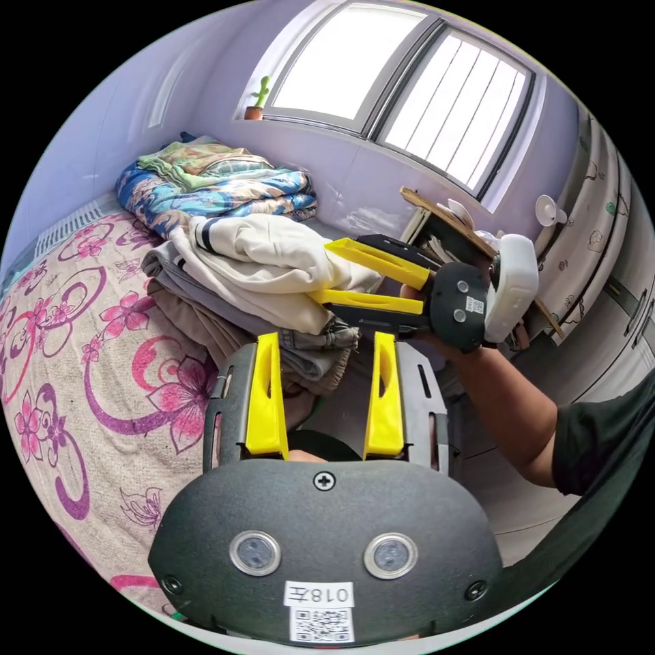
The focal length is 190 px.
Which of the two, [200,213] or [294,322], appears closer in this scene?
[294,322]

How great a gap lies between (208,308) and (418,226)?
0.599 m

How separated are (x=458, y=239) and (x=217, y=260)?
25.26 inches

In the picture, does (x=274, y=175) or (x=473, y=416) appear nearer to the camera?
(x=274, y=175)

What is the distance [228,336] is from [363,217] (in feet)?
3.076

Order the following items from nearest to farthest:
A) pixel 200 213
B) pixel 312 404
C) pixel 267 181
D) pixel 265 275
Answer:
pixel 265 275, pixel 312 404, pixel 200 213, pixel 267 181

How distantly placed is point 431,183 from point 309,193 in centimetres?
62.4

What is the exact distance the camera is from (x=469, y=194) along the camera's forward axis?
2.553ft

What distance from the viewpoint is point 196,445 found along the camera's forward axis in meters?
0.201

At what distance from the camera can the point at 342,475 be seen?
0.153ft

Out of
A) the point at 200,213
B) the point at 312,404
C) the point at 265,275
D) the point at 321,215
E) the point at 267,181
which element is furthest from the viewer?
the point at 321,215

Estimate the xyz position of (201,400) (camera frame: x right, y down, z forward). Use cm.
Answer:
(-19.7, 10.3, 24.5)

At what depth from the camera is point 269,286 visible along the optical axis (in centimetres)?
23.0

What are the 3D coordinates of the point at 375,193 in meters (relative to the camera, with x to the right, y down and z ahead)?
(0.232, -0.710, 0.809)

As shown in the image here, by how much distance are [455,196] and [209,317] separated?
1116 millimetres

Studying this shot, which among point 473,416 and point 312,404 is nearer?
point 312,404

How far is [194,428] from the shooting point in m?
0.213

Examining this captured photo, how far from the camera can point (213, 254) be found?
265 millimetres

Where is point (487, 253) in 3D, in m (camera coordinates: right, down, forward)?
(0.480, -0.242, 0.435)

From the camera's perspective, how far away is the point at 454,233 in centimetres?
46.7

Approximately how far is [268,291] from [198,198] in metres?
0.560

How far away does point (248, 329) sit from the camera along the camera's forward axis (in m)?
0.279

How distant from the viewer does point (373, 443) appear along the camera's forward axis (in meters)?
0.062
